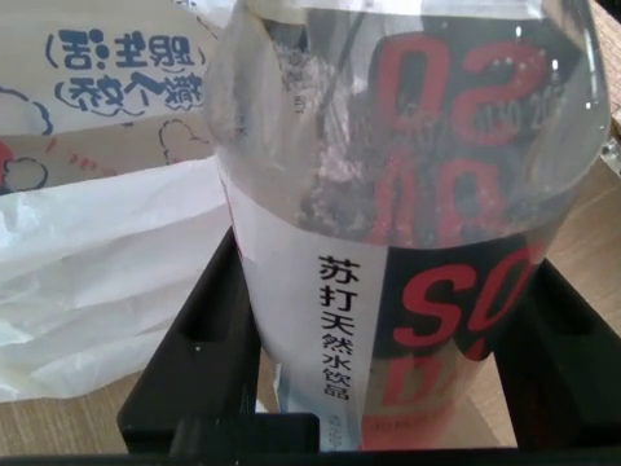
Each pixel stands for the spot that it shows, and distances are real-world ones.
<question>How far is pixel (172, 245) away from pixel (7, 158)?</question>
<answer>Straight line: 0.13m.</answer>
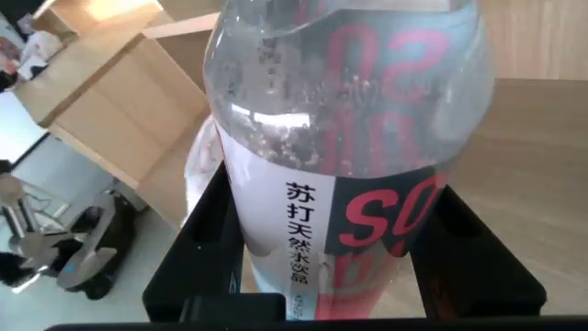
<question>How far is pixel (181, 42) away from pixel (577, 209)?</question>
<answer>Straight line: 0.86m.</answer>
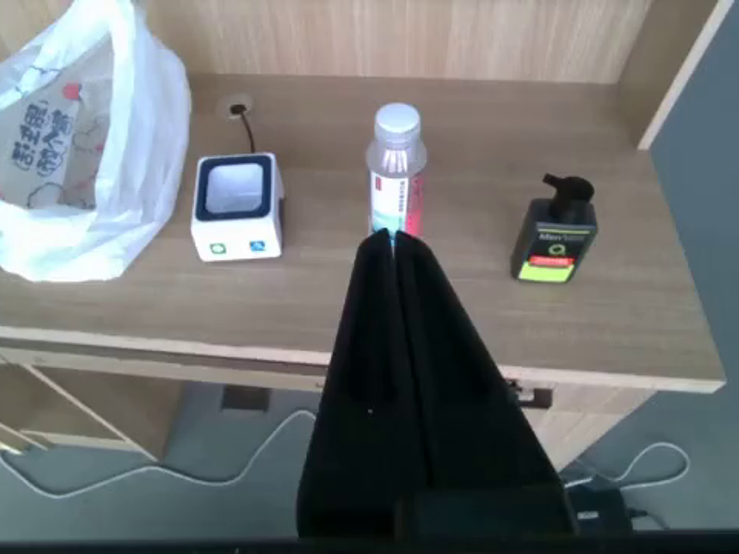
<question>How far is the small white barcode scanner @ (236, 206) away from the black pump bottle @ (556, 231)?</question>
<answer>Straight line: 0.36m.</answer>
